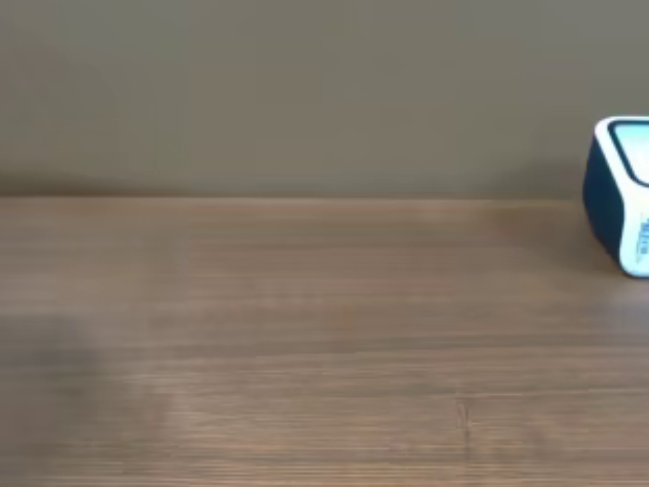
Please estimate how far pixel x=566, y=446 lies from pixel x=554, y=84.
Options: 35.5 cm | 53.3 cm
Answer: 35.5 cm
pixel x=17, y=209 vs pixel x=246, y=286, which is further away
Options: pixel x=17, y=209 | pixel x=246, y=286
Answer: pixel x=17, y=209
Depth estimate for pixel x=554, y=84, please.
Options: 428.8 cm | 59.2 cm | 114.5 cm | 221.6 cm
Answer: 59.2 cm
how far is it pixel x=152, y=396 to pixel x=17, y=209
Options: 7.5 cm | 30.4 cm | 12.0 cm | 19.1 cm
Answer: 30.4 cm
Depth estimate for pixel x=152, y=396, please.
Options: 37.6 cm | 17.3 cm | 7.9 cm | 82.1 cm
Answer: 37.6 cm
Farther one, pixel x=238, y=442 or pixel x=273, y=240?
Options: pixel x=273, y=240 | pixel x=238, y=442
Answer: pixel x=273, y=240
